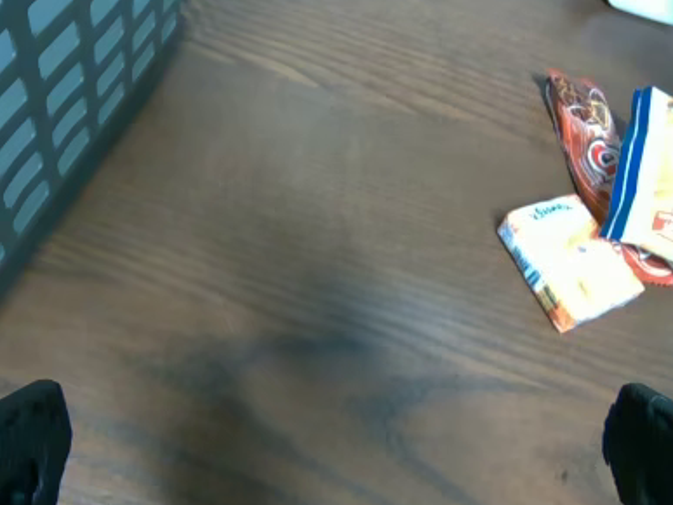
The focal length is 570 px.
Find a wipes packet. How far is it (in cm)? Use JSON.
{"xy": [583, 282], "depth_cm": 32.4}
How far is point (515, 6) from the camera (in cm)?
49.5
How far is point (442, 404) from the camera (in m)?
0.298
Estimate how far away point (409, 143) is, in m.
0.388
